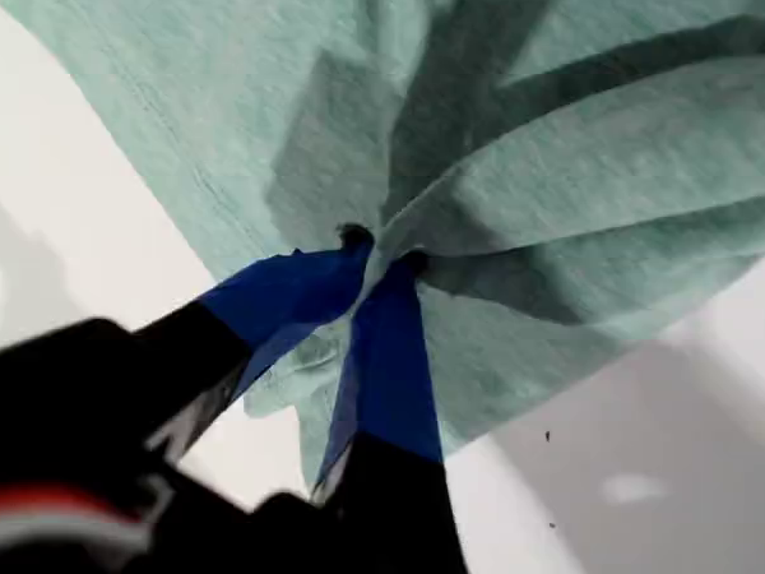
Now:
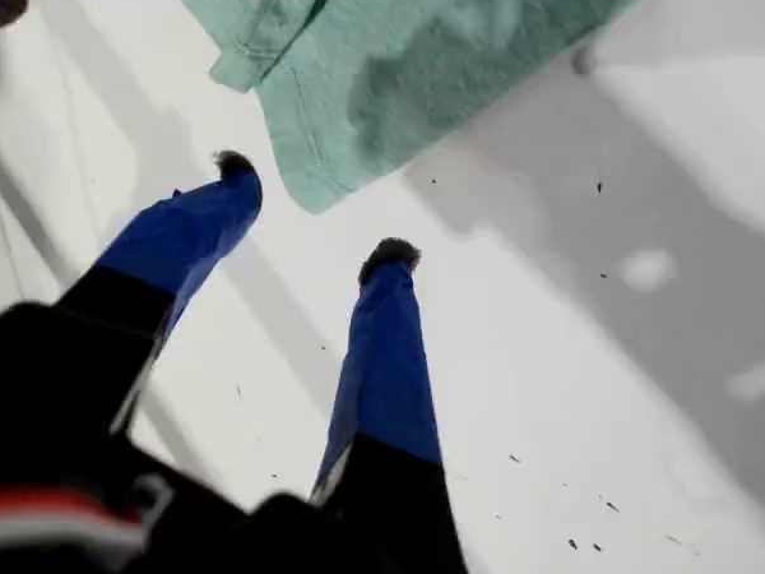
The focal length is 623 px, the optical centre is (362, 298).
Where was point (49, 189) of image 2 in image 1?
out of view
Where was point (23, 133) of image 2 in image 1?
out of view
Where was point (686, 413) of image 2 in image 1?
out of view
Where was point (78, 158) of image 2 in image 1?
out of view
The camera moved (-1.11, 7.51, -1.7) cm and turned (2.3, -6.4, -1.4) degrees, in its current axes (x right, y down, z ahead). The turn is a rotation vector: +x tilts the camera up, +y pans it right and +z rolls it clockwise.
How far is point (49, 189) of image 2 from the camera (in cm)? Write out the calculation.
Match in image 1: out of view, so can't triangulate
Depth ≈ 36.6 cm
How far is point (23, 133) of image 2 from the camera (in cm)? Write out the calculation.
Match in image 1: out of view, so can't triangulate
Depth ≈ 35.5 cm
